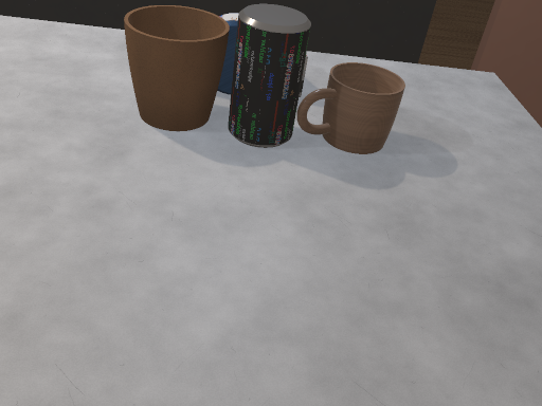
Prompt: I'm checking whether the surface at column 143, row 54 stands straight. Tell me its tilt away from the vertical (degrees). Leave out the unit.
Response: 5

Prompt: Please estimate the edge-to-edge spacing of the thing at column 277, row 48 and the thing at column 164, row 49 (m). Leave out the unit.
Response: 0.010

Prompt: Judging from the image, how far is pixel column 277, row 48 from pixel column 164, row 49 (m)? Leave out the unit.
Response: 0.100

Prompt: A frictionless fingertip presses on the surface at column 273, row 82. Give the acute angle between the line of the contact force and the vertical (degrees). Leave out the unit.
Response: 90

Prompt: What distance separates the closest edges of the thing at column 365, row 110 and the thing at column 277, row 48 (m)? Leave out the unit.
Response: 0.004

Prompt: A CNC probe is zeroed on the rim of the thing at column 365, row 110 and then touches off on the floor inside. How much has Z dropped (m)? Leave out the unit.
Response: 0.065

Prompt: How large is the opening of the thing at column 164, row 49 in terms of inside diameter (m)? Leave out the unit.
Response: 0.090

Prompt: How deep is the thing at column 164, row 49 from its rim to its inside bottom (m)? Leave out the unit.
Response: 0.091

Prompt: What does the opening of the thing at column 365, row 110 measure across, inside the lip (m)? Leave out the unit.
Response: 0.070

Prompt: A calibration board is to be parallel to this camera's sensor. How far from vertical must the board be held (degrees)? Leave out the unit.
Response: 36

